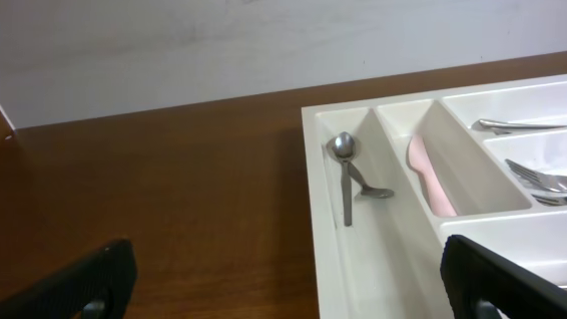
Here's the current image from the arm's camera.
Q: fingers -> the tray at pixel x=377, y=255: lateral, vertical, depth?
A: Right by 7.8 cm, down by 15.0 cm, forward by 14.5 cm
Q: State whether the utensil at pixel x=555, y=183 appears left or right of the gripper.
A: Right
Q: how much further does the gripper need to advance to be level with the utensil at pixel x=555, y=183
A: Roughly 20.7 cm
